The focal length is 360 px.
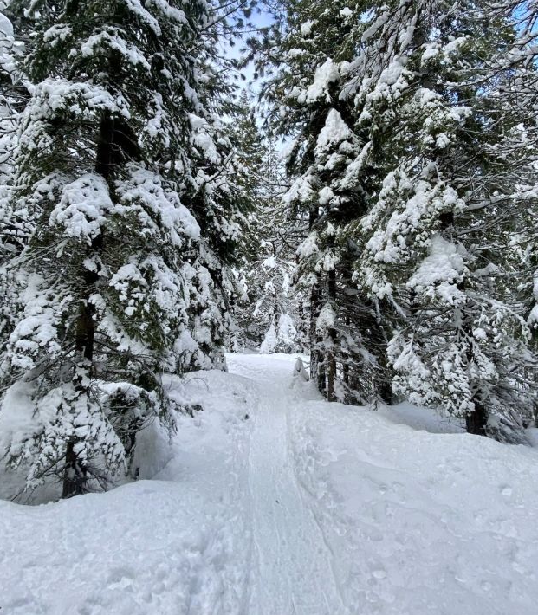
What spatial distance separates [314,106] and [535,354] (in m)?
9.03

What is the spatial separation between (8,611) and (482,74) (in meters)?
9.93

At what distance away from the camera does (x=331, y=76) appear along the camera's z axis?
10175mm

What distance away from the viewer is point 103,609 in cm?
309

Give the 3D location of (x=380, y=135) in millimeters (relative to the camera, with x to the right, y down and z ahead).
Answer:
(2497, -3847, 7971)

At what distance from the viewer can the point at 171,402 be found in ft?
21.2

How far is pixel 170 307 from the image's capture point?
4.79 m

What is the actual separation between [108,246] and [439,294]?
18.5 feet

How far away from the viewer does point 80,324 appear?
197 inches

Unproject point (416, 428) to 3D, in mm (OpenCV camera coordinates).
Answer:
(3918, 3216, 9577)

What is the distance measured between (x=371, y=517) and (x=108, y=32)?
7.42 metres

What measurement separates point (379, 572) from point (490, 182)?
282 inches

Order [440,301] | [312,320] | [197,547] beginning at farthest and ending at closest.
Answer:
[312,320]
[440,301]
[197,547]

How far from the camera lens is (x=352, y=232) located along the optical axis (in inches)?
351

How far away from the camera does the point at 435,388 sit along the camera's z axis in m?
7.16

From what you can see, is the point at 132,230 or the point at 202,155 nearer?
the point at 132,230

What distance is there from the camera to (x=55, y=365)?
4.76 m

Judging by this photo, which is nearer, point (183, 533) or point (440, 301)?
point (183, 533)

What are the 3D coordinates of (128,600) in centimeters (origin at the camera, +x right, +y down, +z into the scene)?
(-127, 264, 323)

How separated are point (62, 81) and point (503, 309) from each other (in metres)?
7.49

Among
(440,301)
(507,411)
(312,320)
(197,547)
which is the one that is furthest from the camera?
(312,320)

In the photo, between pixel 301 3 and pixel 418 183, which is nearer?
pixel 418 183

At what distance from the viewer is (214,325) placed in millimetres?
11846
